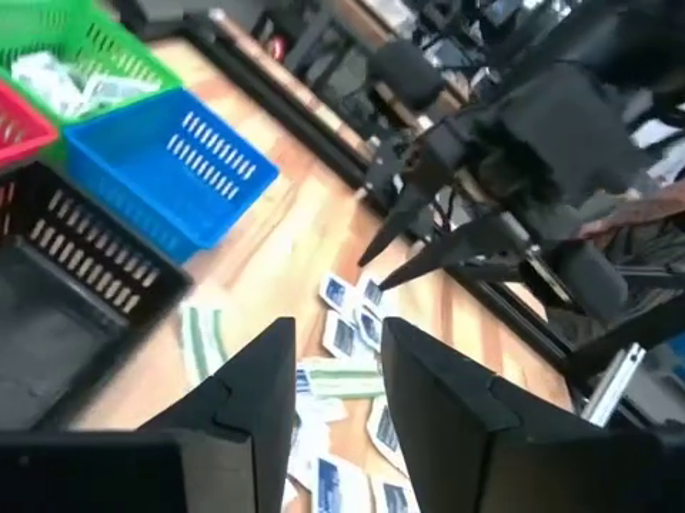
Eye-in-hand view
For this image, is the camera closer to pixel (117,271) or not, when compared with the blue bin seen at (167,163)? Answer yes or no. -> Yes
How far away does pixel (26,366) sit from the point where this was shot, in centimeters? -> 21.8 centimeters or so.
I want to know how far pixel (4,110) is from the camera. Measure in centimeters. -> Roughly 25.0 centimeters from the viewpoint.
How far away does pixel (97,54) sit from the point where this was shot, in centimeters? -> I'd say 38.2 centimeters.
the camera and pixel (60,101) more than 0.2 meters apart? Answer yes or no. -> Yes
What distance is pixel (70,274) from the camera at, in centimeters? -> Depth: 26.1 centimeters.
